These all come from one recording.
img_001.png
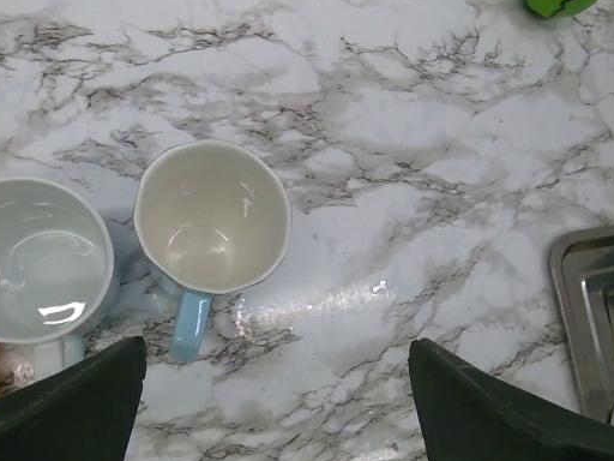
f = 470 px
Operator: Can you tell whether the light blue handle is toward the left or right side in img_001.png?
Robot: left
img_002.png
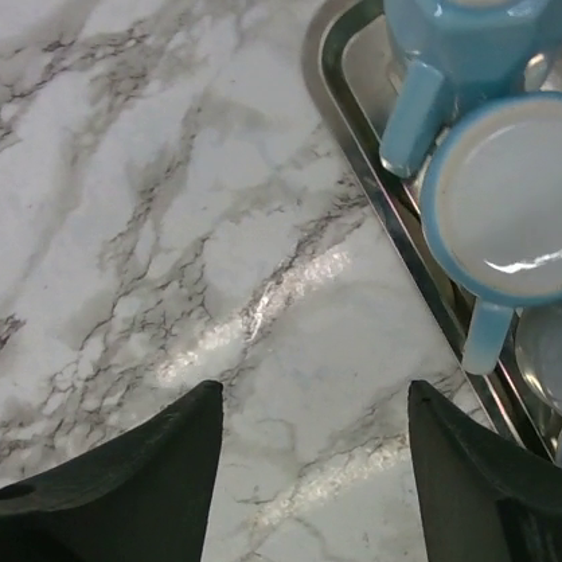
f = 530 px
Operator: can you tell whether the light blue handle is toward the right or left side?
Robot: right
